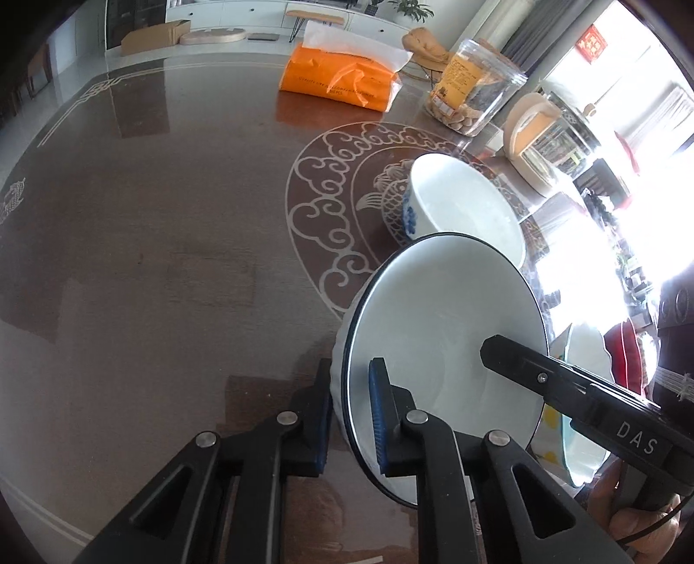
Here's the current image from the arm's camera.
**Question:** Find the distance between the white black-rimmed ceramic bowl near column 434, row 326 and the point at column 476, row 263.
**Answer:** 3.7 cm

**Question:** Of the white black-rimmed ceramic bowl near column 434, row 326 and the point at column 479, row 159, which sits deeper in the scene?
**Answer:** the point at column 479, row 159

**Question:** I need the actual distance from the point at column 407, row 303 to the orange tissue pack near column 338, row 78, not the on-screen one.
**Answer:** 30.0 cm

